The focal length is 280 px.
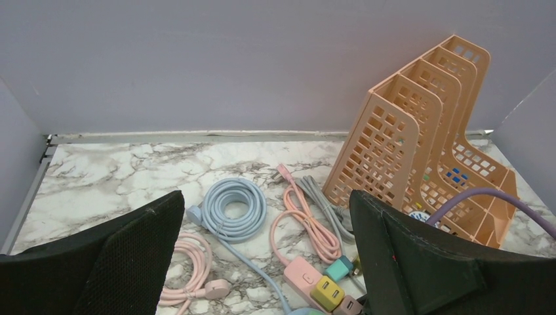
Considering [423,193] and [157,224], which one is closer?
[157,224]

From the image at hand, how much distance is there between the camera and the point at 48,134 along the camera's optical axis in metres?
0.607

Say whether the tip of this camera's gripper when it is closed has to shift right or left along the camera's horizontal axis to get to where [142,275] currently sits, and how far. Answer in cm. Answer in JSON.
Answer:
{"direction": "left", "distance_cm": 4.3}

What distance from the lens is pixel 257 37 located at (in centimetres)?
51.7

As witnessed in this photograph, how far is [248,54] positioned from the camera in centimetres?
54.0

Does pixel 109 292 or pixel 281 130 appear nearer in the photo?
pixel 109 292

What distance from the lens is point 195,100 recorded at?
60.2 centimetres

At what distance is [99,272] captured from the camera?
0.255ft

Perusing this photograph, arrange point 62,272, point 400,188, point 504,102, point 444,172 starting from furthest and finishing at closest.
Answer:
point 504,102 > point 444,172 > point 400,188 > point 62,272

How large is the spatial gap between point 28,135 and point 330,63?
2.063ft

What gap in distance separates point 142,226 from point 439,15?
637 millimetres

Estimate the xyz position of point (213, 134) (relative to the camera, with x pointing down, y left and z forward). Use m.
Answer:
(-0.061, 0.158, 0.666)

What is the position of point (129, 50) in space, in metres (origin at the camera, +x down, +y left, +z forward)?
(-0.196, 0.267, 0.498)

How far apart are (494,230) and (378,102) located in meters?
0.376

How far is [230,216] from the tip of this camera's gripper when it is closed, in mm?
408

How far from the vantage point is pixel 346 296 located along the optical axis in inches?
16.16

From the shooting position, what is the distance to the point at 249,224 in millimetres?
494

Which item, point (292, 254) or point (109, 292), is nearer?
point (109, 292)

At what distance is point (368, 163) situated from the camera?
0.462 metres

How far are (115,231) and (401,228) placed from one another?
9.1 centimetres

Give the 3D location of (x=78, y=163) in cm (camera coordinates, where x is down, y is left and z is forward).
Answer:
(0.5, 40.4, 56.2)

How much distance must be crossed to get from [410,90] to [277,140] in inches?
13.04

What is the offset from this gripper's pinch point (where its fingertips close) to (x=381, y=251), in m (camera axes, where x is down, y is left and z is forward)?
(0.015, -0.045, -0.044)

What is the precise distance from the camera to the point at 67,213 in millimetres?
495

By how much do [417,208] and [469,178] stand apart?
166 mm

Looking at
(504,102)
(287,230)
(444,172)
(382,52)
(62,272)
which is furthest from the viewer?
(504,102)

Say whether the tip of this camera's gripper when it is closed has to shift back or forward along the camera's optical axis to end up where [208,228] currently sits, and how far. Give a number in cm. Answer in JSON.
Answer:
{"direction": "forward", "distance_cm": 34.2}
